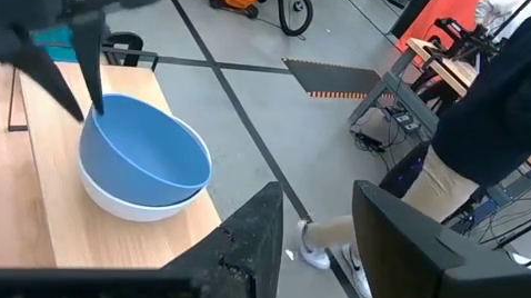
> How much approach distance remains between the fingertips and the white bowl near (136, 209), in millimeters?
roughly 221 millimeters
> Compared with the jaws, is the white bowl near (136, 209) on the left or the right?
left
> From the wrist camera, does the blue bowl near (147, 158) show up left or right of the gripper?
left
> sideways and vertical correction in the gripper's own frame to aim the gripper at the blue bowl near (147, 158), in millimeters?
left by 173 millimeters, then down by 122 millimeters
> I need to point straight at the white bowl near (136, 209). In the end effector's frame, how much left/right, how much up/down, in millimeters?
left by 163 millimeters, then down by 147 millimeters
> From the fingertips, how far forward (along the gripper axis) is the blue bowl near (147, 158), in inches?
roughly 11.5 inches
